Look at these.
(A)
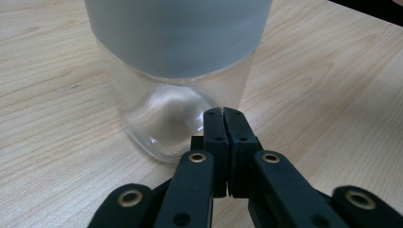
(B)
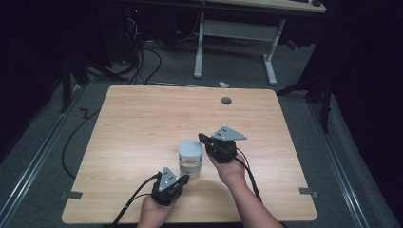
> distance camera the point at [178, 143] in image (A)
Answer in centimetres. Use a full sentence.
By my estimate, the point at [178, 143] in image (A) is 20.9cm from the camera.
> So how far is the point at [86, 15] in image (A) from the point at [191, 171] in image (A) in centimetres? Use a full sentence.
The point at [86, 15] in image (A) and the point at [191, 171] in image (A) are 41.8cm apart.
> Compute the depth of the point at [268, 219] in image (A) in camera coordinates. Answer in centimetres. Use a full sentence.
The distance from the camera to the point at [268, 219] in image (A) is 6.6cm.
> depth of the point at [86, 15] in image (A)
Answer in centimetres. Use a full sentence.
The point at [86, 15] in image (A) is at a depth of 37.3cm.
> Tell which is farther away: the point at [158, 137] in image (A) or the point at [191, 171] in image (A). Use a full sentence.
Of the point at [158, 137] in image (A) and the point at [191, 171] in image (A), the more remote from the camera is the point at [158, 137] in image (A).
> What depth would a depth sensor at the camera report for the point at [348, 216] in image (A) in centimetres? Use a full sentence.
The distance from the camera to the point at [348, 216] in image (A) is 5.4cm.
